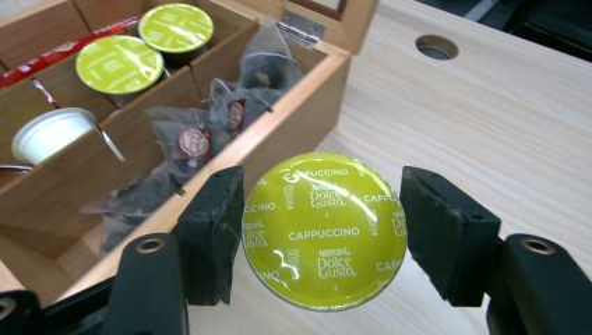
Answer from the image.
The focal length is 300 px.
<question>Trimming the image upward from its lower edge, which of the white capsule at pixel x=53, y=131 or the green Cappuccino capsule at pixel x=321, y=233 is the last to be trimmed off?
(A) the white capsule (B) the green Cappuccino capsule</question>
<answer>A</answer>
<question>If the lens is focused on the green Cappuccino capsule at pixel x=321, y=233, should I tell the photographer to turn the focus farther or nearer to sharpen the white capsule at pixel x=53, y=131?
(A) nearer (B) farther</question>
<answer>B</answer>
<question>If a second camera were placed far out along the first camera's view direction, facing back at it, which object would it see as more distant, the white capsule at pixel x=53, y=131 or the green Cappuccino capsule at pixel x=321, y=233?
(A) the white capsule (B) the green Cappuccino capsule</question>
<answer>B</answer>
<question>If you edit the photo so the green Cappuccino capsule at pixel x=321, y=233 and the white capsule at pixel x=53, y=131 trade places, would the white capsule at pixel x=53, y=131 then be on the left or right of the green Cappuccino capsule at pixel x=321, y=233?
(A) right (B) left</question>
<answer>A</answer>
<question>If the green Cappuccino capsule at pixel x=321, y=233 and the white capsule at pixel x=53, y=131 were packed into a tray keeping their left-to-right order from the photo, which end would the white capsule at pixel x=53, y=131 go in, right or left?
(A) left (B) right</question>
<answer>A</answer>
<question>Reading the photo as a north-up map, which of the green Cappuccino capsule at pixel x=321, y=233 or the white capsule at pixel x=53, y=131 would you reach first when walking in from its southern edge?
(A) the green Cappuccino capsule (B) the white capsule</question>
<answer>A</answer>
